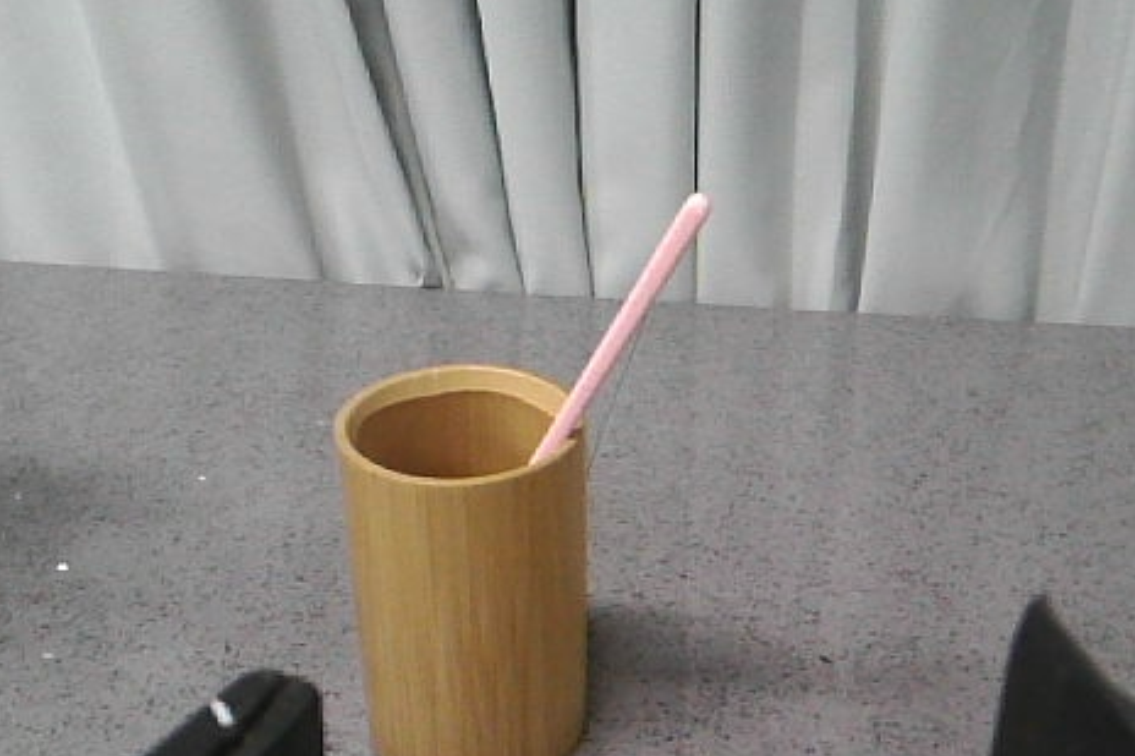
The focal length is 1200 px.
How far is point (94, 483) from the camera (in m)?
0.61
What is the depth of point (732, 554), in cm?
55.6
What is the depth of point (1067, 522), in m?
0.58
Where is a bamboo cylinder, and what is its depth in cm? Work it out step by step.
Location: (465, 534)
Endpoints: (356, 594), (585, 566)
Size in pixels = sqrt((585 - 356)**2 + (594 - 566)**2) = 231 px
Physical size ~ 7.6 cm
Distance from the camera = focal length * physical size / size in pixels = 1200 * 7.6 / 231 = 39.5 cm
